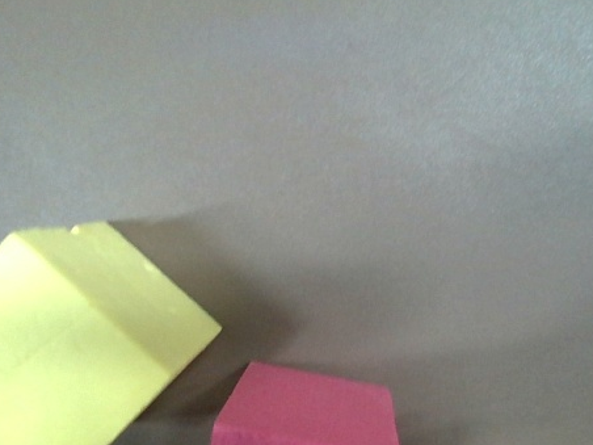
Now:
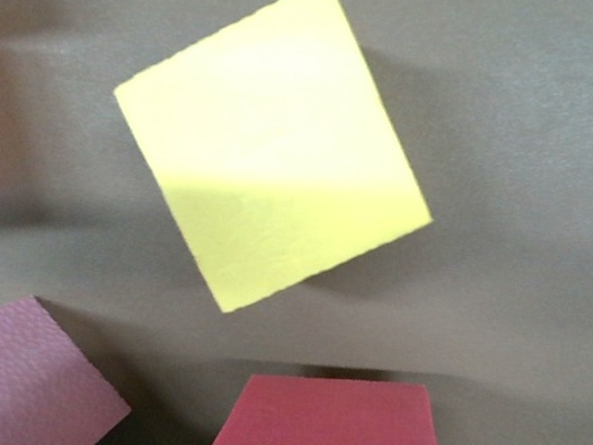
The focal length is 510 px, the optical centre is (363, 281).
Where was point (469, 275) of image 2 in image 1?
[288, 364]
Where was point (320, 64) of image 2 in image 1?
[35, 296]
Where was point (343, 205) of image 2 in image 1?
[100, 390]
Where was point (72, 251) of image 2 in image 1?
out of view
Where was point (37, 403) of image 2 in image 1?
out of view
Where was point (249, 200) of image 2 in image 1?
[29, 412]
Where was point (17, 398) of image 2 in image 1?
out of view
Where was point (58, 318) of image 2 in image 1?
out of view
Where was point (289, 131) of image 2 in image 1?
[35, 352]
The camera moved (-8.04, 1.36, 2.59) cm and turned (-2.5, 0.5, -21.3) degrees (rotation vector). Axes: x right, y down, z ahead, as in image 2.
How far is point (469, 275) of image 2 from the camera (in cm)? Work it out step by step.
In image 1: (288, 364)
Lens distortion: small
Corrected for the turn = (288, 364) rotated by (2.5, -0.5, 21.3) degrees = (263, 308)
Disparity in x = 263 - 469 = -206 px
Pixels from centre = 263 - 363 = -100 px
Depth = (focal length * move right - pixels from centre * move ahead) / disparity = (510 * (-8.04) - (-100) * 2.59) / (-206) = (-4100.4 - (-259)) / (-206) = -3841.4 / (-206) = 18.6 cm
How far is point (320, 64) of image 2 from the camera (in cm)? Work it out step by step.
In image 1: (35, 296)
Lens distortion: small
Corrected for the turn = (35, 296) rotated by (2.5, -0.5, 21.3) degrees = (48, 152)
Disparity in x = 48 - 320 = -272 px
Pixels from centre = 48 - 363 = -315 px
Depth = (focal length * move right - pixels from centre * move ahead) / disparity = (510 * (-8.04) - (-315) * 2.59) / (-272) = (-4100.4 - (-815.85)) / (-272) = -3284.55 / (-272) = 12.1 cm
